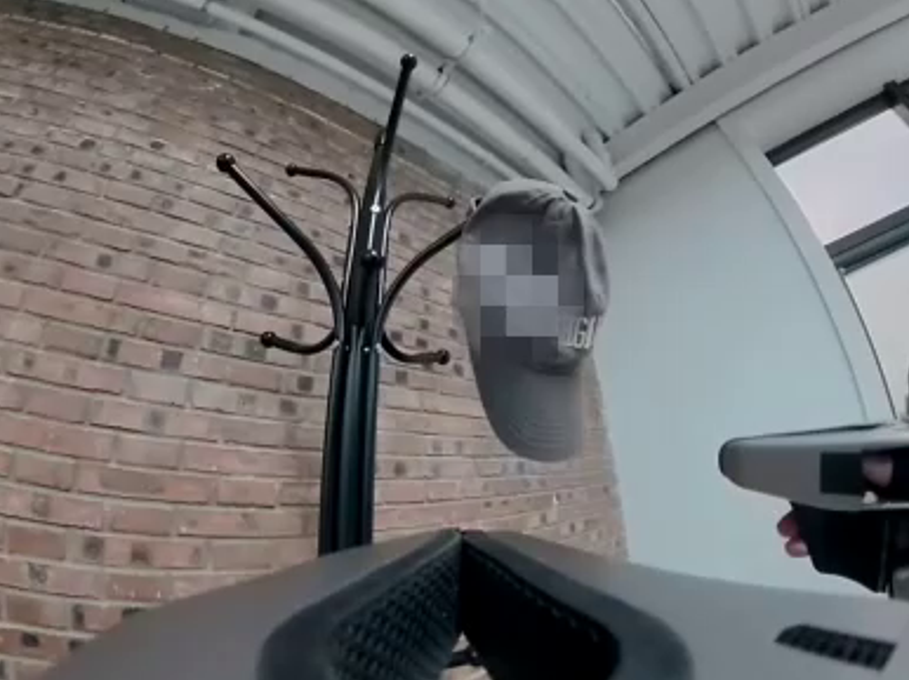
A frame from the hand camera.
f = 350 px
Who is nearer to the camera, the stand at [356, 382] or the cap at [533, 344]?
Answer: the cap
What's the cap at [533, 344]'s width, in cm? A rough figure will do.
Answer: 11 centimeters
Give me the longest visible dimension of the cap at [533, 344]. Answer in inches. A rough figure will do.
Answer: 9 inches
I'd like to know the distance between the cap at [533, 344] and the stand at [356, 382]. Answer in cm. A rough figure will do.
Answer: 19 centimeters
